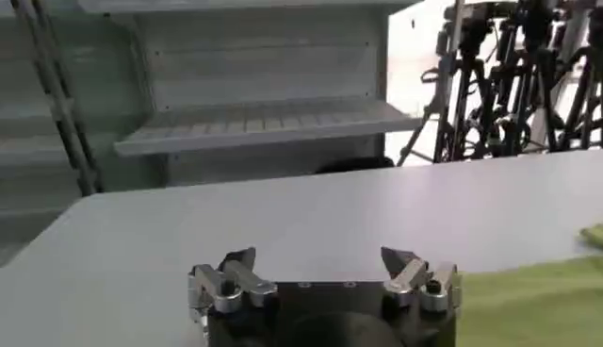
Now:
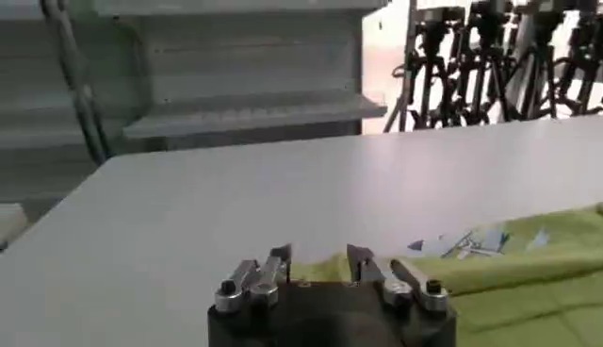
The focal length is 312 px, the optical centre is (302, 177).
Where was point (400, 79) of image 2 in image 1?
[433, 85]
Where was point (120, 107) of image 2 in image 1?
[111, 117]
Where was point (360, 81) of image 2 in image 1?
[384, 87]
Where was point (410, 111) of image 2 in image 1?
[441, 122]
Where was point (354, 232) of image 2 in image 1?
out of view
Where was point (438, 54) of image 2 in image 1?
[478, 56]
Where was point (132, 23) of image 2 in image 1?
[128, 21]
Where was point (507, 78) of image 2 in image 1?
[552, 84]
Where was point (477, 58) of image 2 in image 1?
[520, 62]
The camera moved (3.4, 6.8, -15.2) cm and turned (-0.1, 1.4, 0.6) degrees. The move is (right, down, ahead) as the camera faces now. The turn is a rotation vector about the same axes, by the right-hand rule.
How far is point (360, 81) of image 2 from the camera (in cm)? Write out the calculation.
Same point in image 1: (384, 87)
Lens distortion: small
With the camera's turn undone = (384, 87) rotated by (0.1, -1.4, -0.6) degrees = (375, 86)
Disparity in x = 375 - 360 = 15 px
Pixels from centre = 375 - 302 = 73 px
Depth = (focal length × move right - pixels from centre × move ahead) / disparity = (312 × 3.4 - 73 × (-15.2)) / 15 = (1060.8 - (-1109.6)) / 15 = 2170.4 / 15 = 144.7 cm
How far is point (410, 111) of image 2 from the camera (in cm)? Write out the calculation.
Same point in image 1: (441, 122)
Lens distortion: small
With the camera's turn undone = (441, 122) rotated by (0.1, -1.4, -0.6) degrees = (431, 121)
Disparity in x = 431 - 410 = 21 px
Pixels from centre = 431 - 302 = 129 px
Depth = (focal length × move right - pixels from centre × move ahead) / disparity = (312 × 3.4 - 129 × (-15.2)) / 21 = (1060.8 - (-1960.8)) / 21 = 3021.6 / 21 = 143.9 cm
